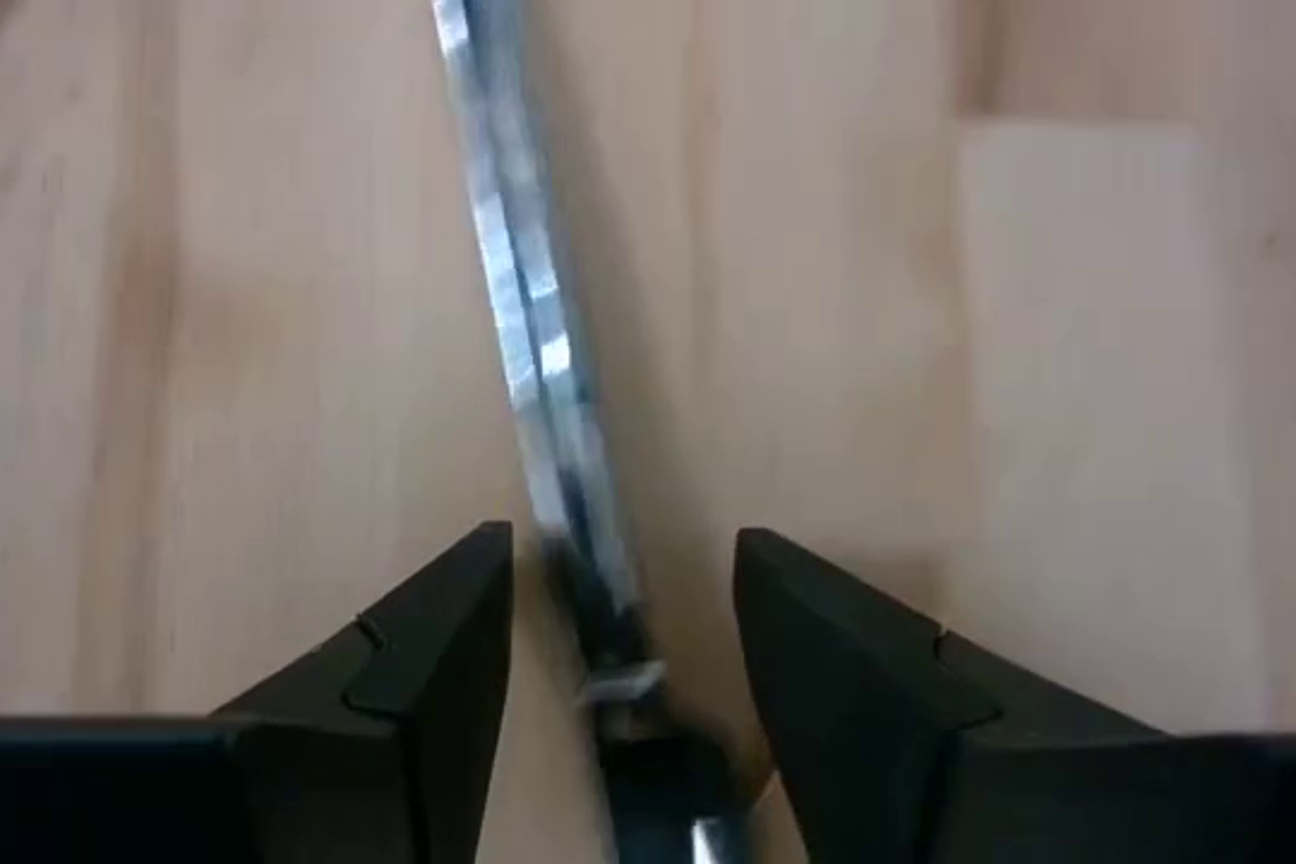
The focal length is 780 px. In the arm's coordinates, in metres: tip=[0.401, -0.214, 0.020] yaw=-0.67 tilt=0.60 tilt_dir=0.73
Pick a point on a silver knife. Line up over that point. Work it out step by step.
Silver knife: at (534, 394)
Going straight down, the gripper lands at: (628, 573)
Gap right in the picture ≈ -0.014 m
Gap up in the picture ≈ 0.026 m
Picture right, in the arm's axes = (cos(yaw), sin(yaw)) = (cos(-0.67), sin(-0.67)) = (0.784, -0.621)
Picture up, in the arm's axes = (-sin(yaw), cos(yaw)) = (0.621, 0.784)
Move = gap right * picture right + gap up * picture up = -0.014 * (0.784, -0.621) + 0.026 * (0.621, 0.784) = (0.005, 0.029) m
Goal = tip + move = (0.401, -0.214) + (0.005, 0.029) = (0.406, -0.185) m
Distance to move = sqrt(0.005^2 + 0.029^2) = 0.029 m
Already lined up (within 0.02 m)? 0.029 >= 0.02, so no
